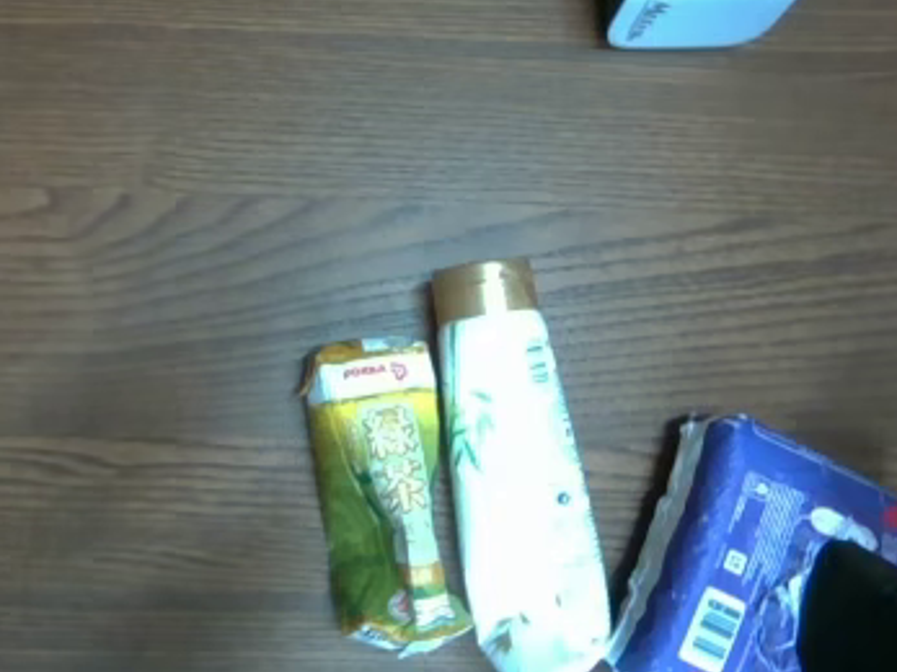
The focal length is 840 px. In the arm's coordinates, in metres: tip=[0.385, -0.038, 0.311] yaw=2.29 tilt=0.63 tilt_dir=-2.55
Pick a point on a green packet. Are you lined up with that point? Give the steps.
Green packet: pixel (373, 391)
Where the gripper would land if lowered straight down: (282, 471)
Gap right in the image: about 0.039 m
Gap up in the image: about 0.037 m
Image right, in the arm's axes = (cos(yaw), sin(yaw)) = (cos(2.29), sin(2.29)) = (-0.659, 0.752)
Image up, in the arm's axes = (-sin(yaw), cos(yaw)) = (-0.752, -0.659)
Move = gap right * image right + gap up * image up = 0.039 * (-0.659, 0.752) + 0.037 * (-0.752, -0.659) = (-0.054, 0.005) m
New position = tip + move = (0.385, -0.038) + (-0.054, 0.005) = (0.331, -0.033) m
Distance to move = sqrt((-0.054)^2 + 0.005^2) = 0.054 m
Lined up (within 0.02 m)? 0.054 >= 0.02, so no
